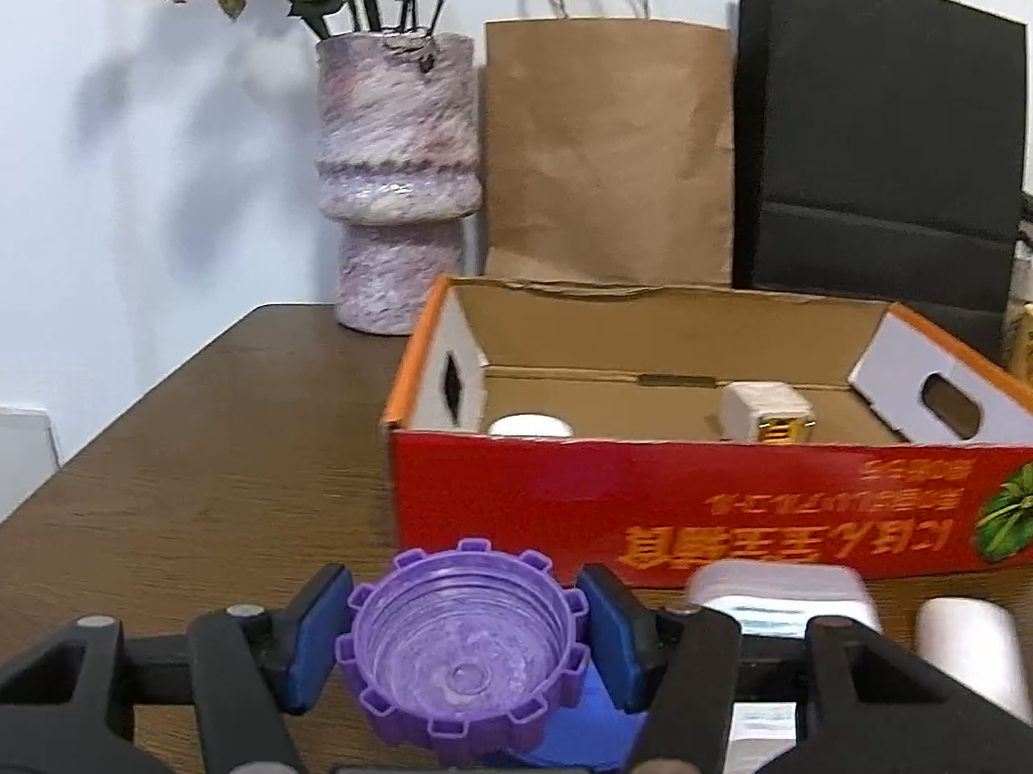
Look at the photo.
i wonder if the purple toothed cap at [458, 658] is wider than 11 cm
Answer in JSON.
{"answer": false}
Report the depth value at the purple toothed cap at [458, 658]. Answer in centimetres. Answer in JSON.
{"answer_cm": 13.3}
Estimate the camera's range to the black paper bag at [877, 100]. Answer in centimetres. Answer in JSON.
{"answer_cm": 42.8}
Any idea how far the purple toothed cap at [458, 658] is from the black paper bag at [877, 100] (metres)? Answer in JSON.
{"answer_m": 0.526}
